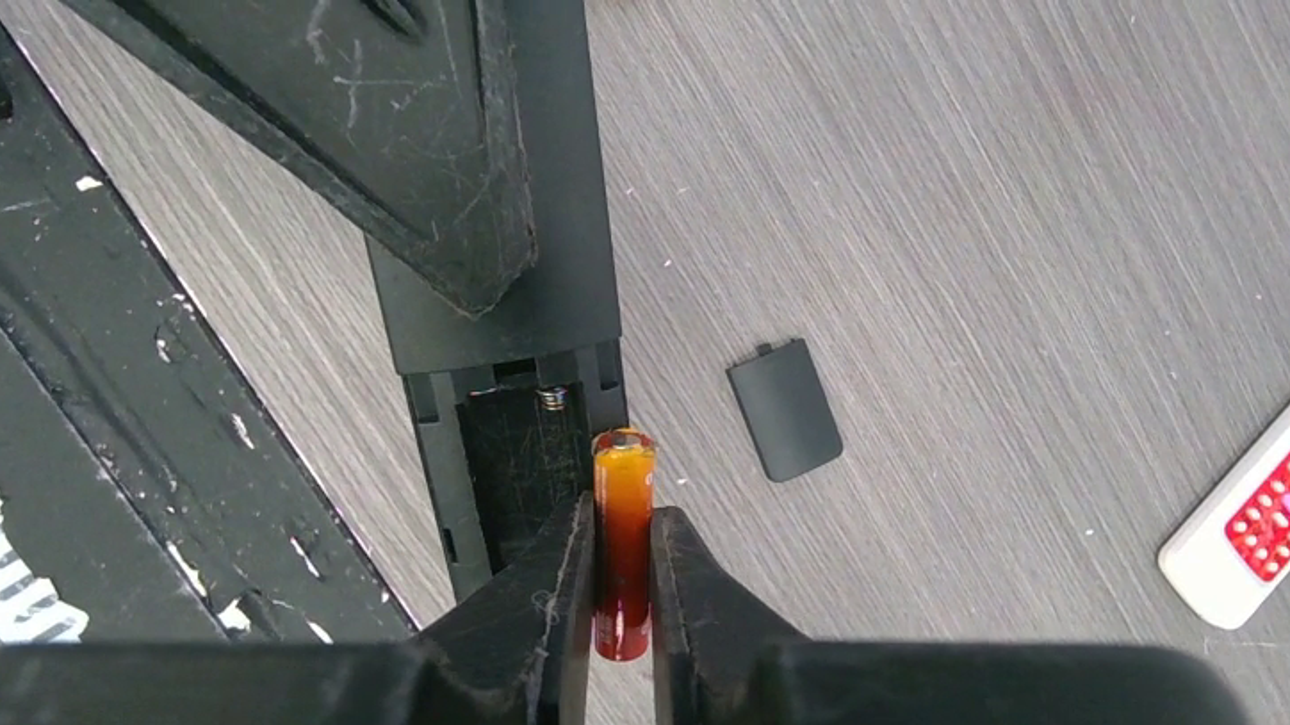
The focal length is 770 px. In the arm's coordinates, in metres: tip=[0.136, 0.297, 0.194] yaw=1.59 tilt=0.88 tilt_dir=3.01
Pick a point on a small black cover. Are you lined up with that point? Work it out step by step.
Small black cover: pixel (775, 383)
Where the gripper would land if it went straight down: (621, 517)
Offset right in the image ≈ 0.097 m
Offset up in the image ≈ 0.034 m
Image right, in the arm's axes = (cos(yaw), sin(yaw)) = (cos(1.59), sin(1.59)) = (-0.019, 1.000)
Image up, in the arm's axes = (-sin(yaw), cos(yaw)) = (-1.000, -0.019)
Move = offset right × image right + offset up × image up = 0.097 × (-0.019, 1.000) + 0.034 × (-1.000, -0.019) = (-0.036, 0.096) m
Target = tip + move = (0.136, 0.297) + (-0.036, 0.096) = (0.100, 0.393) m
Distance to move = √((-0.036)² + 0.096²) = 0.103 m
Lined up (within 0.02 m)? 0.103 ≥ 0.02, so no
